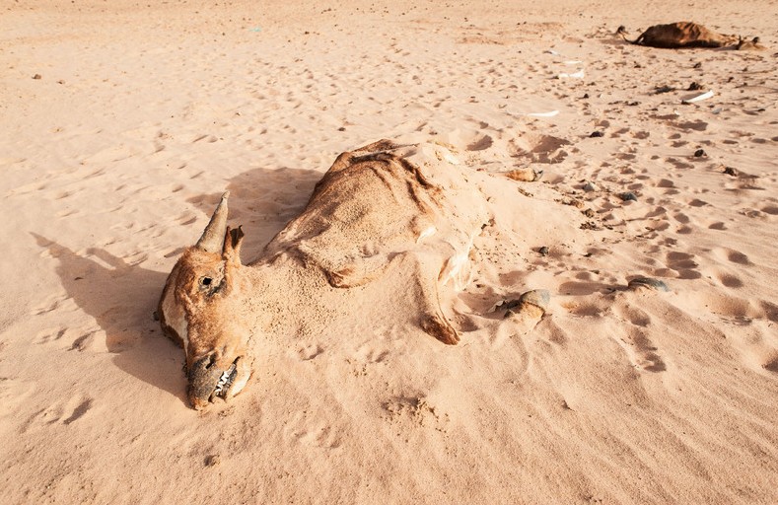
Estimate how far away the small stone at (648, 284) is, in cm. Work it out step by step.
Endpoints: (628, 282), (668, 287)
Actual size ~ 28.3 cm
Apparent size = sqrt((668 - 628)**2 + (287 - 282)**2) = 40 px
Focal length ~ 470 px
Depth = focal length * actual size / apparent size = 470 * 28.3 / 40 = 332.5 cm
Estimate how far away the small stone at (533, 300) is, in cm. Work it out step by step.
Endpoints: (519, 300), (550, 300)
Actual size ~ 20.2 cm
Apparent size = 550 - 519 = 31 px
Depth = focal length * actual size / apparent size = 470 * 20.2 / 31 = 306.3 cm
